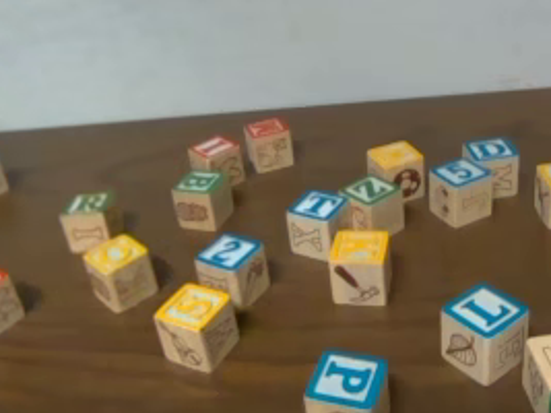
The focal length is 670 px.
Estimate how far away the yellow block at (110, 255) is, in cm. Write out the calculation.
Real span ≈ 2.9 cm
Endpoints: (92, 265), (138, 242)
Span in pixels = √((138 − 92)² + (265 − 242)²) = 51 px
Distance from the camera = focal length × real span ÷ span in pixels = 670 × 2.9 ÷ 51 = 38.1 cm
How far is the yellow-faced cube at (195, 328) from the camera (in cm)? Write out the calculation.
Real span ≈ 4.7 cm
Endpoints: (167, 357), (228, 296)
Span in pixels = √((228 − 167)² + (357 − 296)²) = 86 px
Distance from the camera = focal length × real span ÷ span in pixels = 670 × 4.7 ÷ 86 = 36.6 cm
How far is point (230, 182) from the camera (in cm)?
51.0
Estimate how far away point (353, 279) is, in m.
0.37
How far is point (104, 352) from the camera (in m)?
0.37
